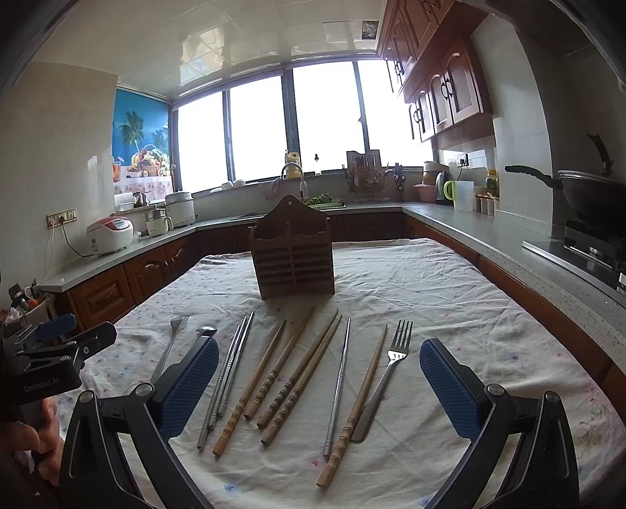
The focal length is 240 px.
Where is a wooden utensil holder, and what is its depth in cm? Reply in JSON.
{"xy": [290, 241], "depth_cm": 41.7}
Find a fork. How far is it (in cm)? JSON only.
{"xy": [398, 349], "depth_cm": 27.2}
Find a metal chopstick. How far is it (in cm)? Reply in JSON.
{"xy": [344, 354], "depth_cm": 27.6}
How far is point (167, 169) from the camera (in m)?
2.011
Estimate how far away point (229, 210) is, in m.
2.089
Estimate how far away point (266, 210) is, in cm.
203.3
